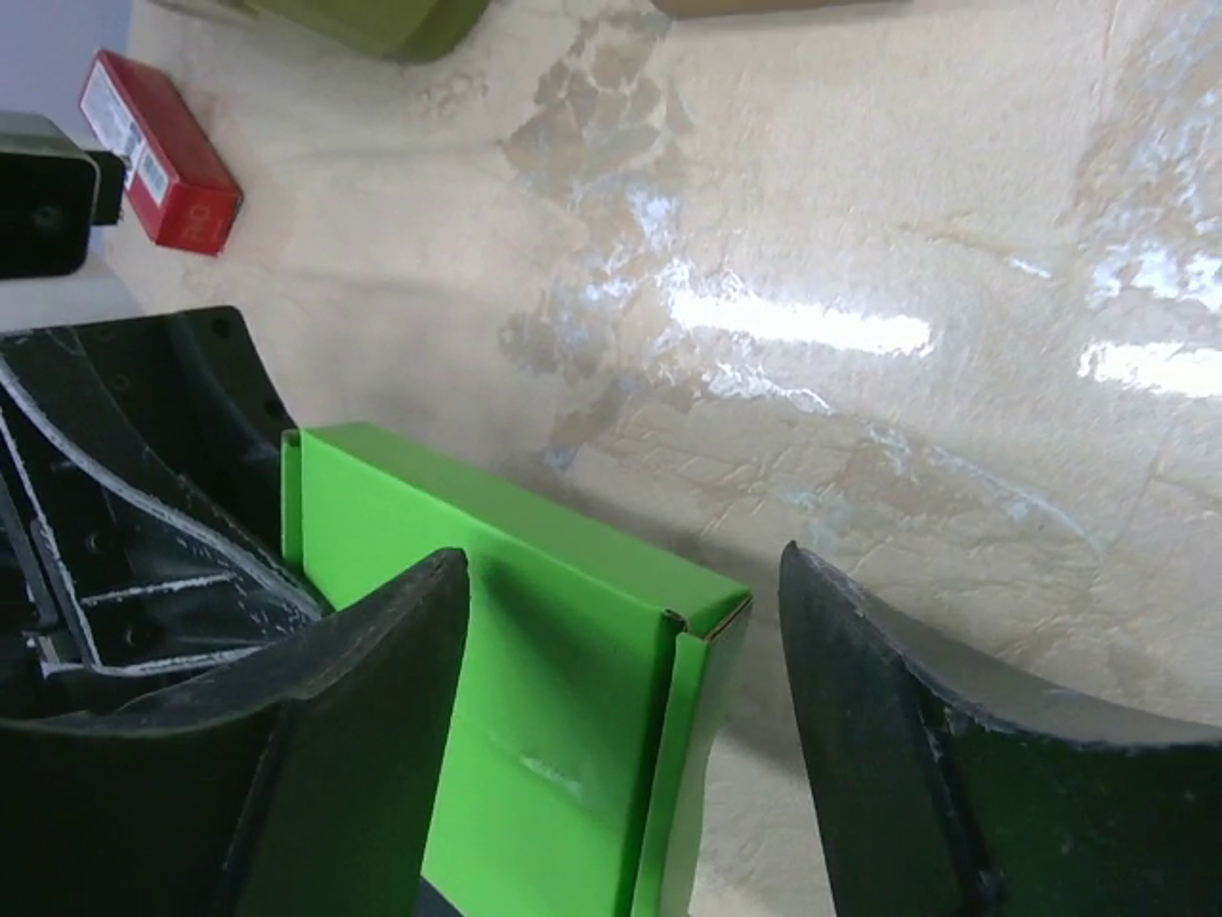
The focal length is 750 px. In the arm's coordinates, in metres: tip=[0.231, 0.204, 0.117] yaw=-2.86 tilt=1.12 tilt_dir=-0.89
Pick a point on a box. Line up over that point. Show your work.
Box: at (604, 640)
Spot straight below the gripper: (618, 560)
Error right in the image ≈ 0.005 m
Error up in the image ≈ -0.014 m
Image right, in the arm's axes = (cos(yaw), sin(yaw)) = (cos(-2.86), sin(-2.86)) = (-0.961, -0.278)
Image up, in the arm's axes = (-sin(yaw), cos(yaw)) = (0.278, -0.961)
Move = error right · image right + error up · image up = 0.005 · (-0.961, -0.278) + (-0.014) · (0.278, -0.961) = (-0.009, 0.012) m
New position = tip + move = (0.231, 0.204) + (-0.009, 0.012) = (0.222, 0.216) m
Length of the move = √((-0.009)² + 0.012²) = 0.015 m
Lined up to begin with (within 0.02 m)? 0.015 < 0.02, so yes
